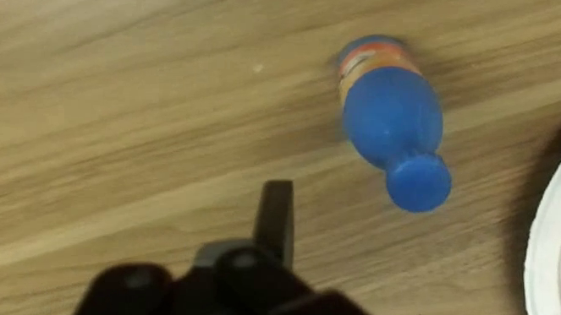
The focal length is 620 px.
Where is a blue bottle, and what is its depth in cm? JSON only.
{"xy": [391, 105], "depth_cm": 19.1}
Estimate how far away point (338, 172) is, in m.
0.283
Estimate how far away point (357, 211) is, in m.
0.290
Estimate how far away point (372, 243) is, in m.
0.297
